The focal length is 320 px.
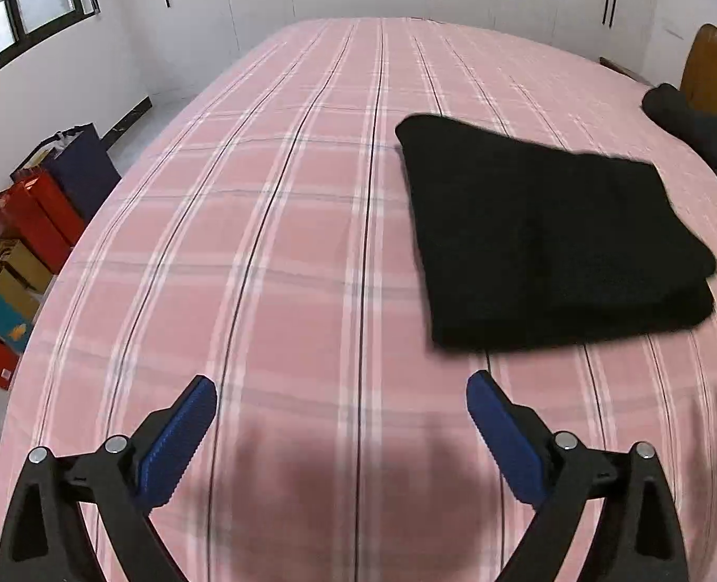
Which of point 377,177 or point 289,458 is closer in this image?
point 289,458

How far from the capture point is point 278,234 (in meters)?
0.230

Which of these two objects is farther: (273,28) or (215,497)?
(273,28)

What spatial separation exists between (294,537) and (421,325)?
138mm

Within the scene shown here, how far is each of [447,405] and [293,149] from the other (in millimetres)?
271

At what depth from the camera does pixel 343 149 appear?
0.295 meters

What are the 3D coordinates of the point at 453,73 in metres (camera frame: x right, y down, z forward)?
(0.168, -0.370, 0.442)

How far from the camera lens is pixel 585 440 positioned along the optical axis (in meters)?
0.140

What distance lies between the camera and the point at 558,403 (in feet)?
0.517

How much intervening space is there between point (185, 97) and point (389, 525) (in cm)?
261.7

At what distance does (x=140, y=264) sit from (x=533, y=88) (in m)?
0.630

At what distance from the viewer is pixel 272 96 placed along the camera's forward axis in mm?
392

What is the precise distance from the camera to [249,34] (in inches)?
58.04

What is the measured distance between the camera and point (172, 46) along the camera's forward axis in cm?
144.3

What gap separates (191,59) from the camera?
5.116 feet

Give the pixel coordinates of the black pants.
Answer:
(546, 234)

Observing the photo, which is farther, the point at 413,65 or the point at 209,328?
the point at 413,65

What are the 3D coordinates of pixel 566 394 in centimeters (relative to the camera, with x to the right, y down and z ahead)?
(12.8, 6.4, 16.0)

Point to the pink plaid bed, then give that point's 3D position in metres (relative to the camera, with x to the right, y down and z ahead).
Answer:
(288, 255), at (-0.048, -0.024, 0.218)

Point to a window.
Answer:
[10, 10]
